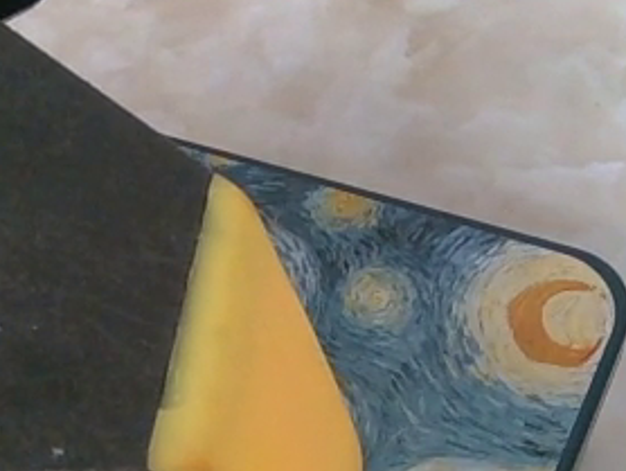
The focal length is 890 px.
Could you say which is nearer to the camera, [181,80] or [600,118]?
[600,118]

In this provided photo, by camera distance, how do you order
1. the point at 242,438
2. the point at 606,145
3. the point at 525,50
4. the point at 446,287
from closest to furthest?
1. the point at 242,438
2. the point at 446,287
3. the point at 606,145
4. the point at 525,50

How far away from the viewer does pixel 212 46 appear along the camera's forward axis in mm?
354

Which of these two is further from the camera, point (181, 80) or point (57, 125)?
point (181, 80)

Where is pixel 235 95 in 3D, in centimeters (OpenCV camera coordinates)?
(-3.0, -5.1, 33.8)

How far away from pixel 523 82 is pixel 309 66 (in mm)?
76

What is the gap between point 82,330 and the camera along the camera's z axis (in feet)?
0.236

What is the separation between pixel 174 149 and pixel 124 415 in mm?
31

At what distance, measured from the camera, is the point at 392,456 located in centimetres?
17.4

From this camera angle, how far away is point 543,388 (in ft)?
0.578

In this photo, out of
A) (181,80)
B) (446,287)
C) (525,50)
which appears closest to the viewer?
(446,287)

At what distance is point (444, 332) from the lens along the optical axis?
7.35 inches

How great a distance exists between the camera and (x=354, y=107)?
324 millimetres

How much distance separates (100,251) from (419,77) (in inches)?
10.23

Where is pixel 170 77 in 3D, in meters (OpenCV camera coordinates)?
(-0.056, -0.060, 0.350)

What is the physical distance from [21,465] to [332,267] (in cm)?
14.1

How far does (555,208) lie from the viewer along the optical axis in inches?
11.27

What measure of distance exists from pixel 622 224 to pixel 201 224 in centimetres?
22.0

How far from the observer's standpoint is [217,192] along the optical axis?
0.291ft

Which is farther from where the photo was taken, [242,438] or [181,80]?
[181,80]

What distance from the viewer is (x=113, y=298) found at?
75 mm

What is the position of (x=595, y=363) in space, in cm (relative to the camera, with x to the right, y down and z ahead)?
(5.5, 2.5, 17.7)

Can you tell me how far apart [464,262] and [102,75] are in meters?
0.212
